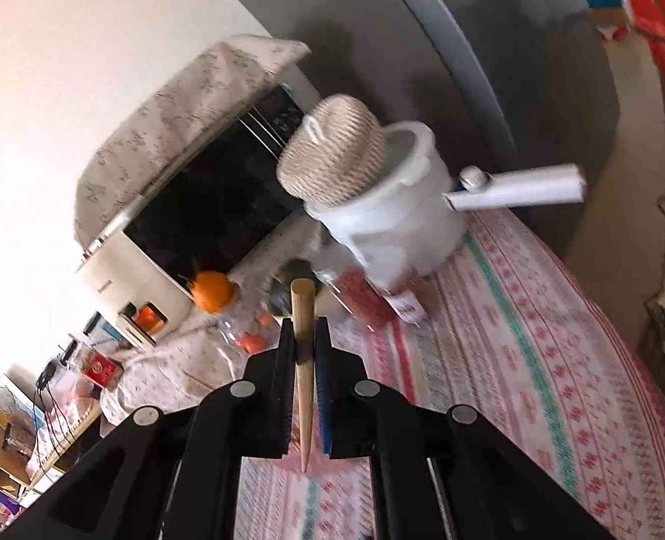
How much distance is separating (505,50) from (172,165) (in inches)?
25.54

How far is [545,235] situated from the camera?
0.563 metres

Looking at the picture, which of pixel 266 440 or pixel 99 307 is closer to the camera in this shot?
pixel 266 440

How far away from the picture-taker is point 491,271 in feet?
1.375

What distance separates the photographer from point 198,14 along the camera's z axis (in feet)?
2.071

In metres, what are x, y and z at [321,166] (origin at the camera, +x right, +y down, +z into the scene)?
(-0.013, -0.130, 0.375)

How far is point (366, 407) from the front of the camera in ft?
0.244

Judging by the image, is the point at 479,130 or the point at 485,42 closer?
the point at 485,42

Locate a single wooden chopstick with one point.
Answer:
(302, 353)

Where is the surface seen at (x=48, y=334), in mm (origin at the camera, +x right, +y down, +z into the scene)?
(-1052, 268, 788)

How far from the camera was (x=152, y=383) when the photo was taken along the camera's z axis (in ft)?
2.217

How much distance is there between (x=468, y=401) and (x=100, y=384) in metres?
0.888

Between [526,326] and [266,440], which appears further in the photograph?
[526,326]

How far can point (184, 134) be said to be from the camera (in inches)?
19.71

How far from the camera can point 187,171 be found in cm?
54.0

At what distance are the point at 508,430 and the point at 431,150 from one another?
36.1 centimetres

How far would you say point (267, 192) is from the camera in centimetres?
63.0

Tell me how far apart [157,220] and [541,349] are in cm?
67.7
